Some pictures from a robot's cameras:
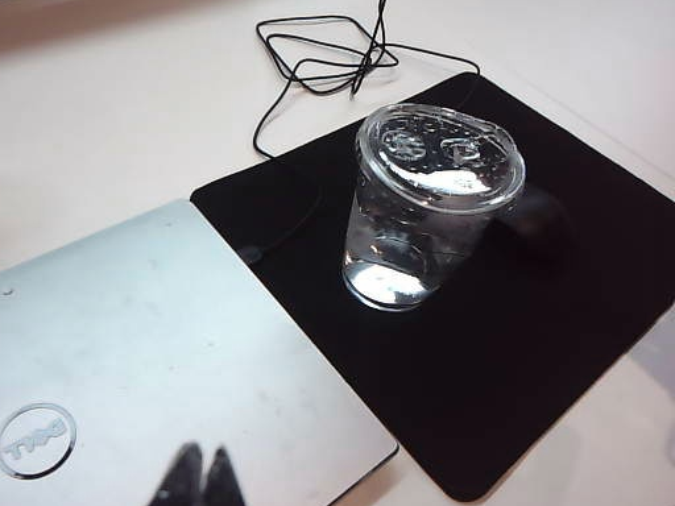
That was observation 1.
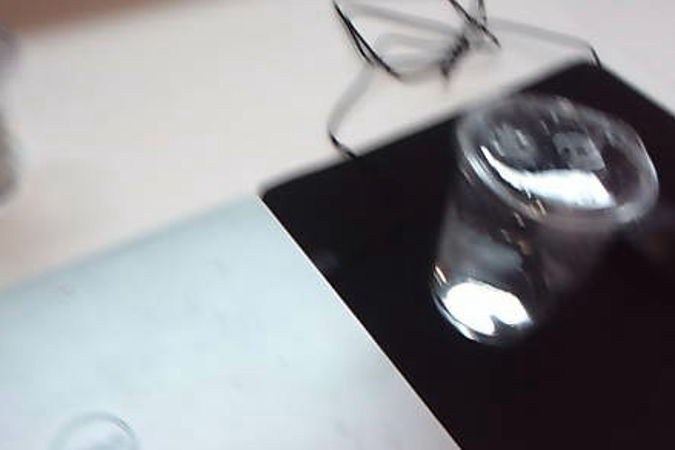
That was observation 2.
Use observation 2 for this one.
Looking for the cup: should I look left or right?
Right.
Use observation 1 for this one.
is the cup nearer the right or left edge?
Right.
